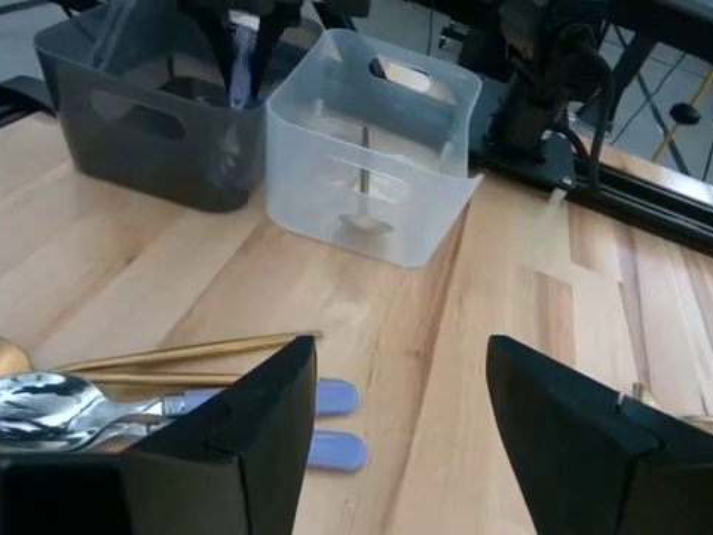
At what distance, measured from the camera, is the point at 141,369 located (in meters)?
0.236

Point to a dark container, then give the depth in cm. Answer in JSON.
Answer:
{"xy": [159, 121], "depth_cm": 29.3}

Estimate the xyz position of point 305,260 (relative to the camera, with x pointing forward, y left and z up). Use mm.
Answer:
(318, 34, 4)

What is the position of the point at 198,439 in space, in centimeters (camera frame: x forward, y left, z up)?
(5.9, 2.0, -2.1)

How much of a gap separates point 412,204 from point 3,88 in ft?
1.063

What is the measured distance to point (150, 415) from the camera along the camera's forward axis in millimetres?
214

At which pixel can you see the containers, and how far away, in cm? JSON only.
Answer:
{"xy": [174, 155], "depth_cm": 30.8}

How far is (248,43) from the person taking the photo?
348 millimetres

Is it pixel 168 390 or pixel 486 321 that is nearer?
pixel 168 390

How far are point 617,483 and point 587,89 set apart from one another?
0.421 m

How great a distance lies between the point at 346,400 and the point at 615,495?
0.189 meters

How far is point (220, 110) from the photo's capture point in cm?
28.8

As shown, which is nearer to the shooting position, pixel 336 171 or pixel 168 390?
pixel 168 390

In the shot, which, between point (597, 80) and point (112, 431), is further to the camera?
point (597, 80)

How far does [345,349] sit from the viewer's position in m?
0.273

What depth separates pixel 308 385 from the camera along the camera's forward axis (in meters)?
0.089

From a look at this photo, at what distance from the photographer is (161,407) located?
21.7cm

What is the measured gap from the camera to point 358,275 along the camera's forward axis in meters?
0.321

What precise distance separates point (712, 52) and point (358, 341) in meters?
0.768

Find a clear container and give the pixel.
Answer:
(367, 149)
